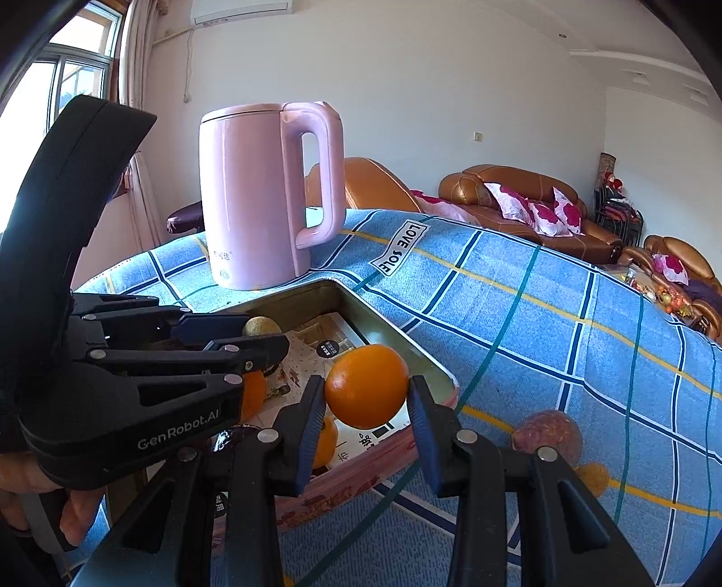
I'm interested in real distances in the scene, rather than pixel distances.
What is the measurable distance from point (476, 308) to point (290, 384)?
19.3 centimetres

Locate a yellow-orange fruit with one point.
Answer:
(594, 479)

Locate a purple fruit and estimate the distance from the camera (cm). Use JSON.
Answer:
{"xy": [548, 436], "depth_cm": 11.2}

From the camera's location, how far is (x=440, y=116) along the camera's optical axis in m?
1.909

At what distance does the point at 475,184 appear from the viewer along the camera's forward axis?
200.6 cm

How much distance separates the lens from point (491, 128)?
6.709 ft

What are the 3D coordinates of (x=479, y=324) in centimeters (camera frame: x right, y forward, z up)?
(11.2, 25.4, -1.3)

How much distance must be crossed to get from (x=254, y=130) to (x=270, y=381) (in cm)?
24.1

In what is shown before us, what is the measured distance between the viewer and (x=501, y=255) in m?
0.294

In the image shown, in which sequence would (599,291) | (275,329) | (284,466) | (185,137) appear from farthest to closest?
1. (185,137)
2. (599,291)
3. (275,329)
4. (284,466)

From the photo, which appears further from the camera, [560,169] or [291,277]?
[560,169]

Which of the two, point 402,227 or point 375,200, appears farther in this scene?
point 375,200

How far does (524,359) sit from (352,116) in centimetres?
222.0

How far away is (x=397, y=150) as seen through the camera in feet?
6.612

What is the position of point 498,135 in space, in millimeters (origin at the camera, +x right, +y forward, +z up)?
(1316, 2092, 1723)

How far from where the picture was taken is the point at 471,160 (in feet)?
7.207

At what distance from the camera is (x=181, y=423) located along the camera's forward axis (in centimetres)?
6.3

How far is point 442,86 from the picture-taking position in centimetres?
174.9

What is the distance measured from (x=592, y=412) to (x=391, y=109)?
7.791 feet
